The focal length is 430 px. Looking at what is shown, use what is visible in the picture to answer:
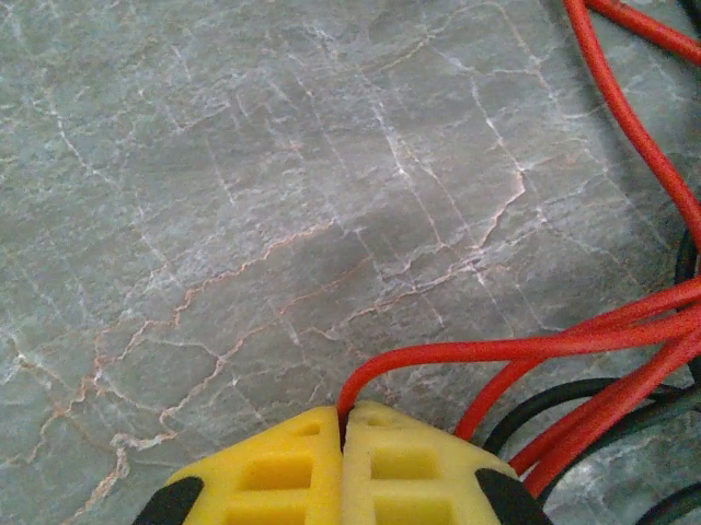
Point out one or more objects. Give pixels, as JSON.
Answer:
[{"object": "red cable", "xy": [515, 350]}]

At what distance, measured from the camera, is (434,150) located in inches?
3.62

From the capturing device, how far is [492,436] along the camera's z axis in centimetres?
9.1

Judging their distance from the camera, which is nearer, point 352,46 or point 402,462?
point 402,462

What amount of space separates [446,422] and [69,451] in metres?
0.084

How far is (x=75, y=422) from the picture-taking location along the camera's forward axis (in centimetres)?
9.5

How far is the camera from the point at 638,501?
92 mm

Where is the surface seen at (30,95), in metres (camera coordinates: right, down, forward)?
(-0.070, -0.037, 0.094)

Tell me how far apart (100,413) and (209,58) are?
8.2 cm

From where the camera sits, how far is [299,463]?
0.072 m

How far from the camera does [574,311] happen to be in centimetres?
9.1

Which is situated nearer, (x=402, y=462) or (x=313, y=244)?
(x=402, y=462)

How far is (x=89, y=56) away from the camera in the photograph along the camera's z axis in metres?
0.094

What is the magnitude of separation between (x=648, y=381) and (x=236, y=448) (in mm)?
74

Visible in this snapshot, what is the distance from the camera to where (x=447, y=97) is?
92mm

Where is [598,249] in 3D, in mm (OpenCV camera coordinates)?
(54, -3, 91)
